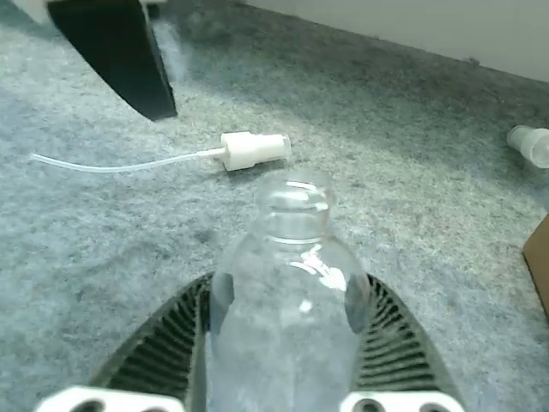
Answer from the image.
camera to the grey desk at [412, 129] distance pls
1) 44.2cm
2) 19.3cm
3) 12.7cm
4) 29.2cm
4) 29.2cm

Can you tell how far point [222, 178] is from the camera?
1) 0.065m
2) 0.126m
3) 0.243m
3) 0.243m

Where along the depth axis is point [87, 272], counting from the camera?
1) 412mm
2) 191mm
2) 191mm

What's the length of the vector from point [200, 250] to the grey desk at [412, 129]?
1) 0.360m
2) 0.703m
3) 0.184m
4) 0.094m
3) 0.184m

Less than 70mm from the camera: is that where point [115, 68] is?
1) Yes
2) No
2) No

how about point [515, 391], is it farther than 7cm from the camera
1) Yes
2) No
1) Yes

